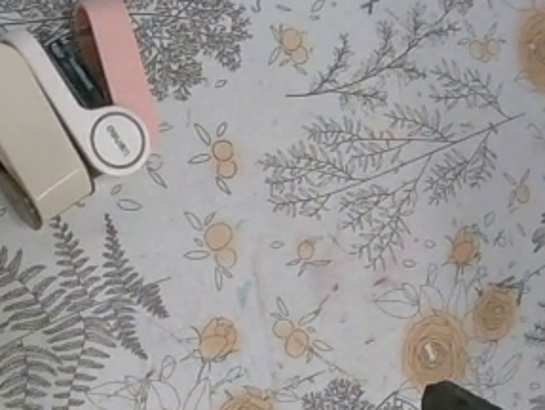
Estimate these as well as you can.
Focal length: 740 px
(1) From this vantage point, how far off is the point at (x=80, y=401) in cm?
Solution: Roughly 28.4 cm.
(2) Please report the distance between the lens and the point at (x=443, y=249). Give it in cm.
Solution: Roughly 37.1 cm.
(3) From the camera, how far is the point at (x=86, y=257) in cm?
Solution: Roughly 29.1 cm.
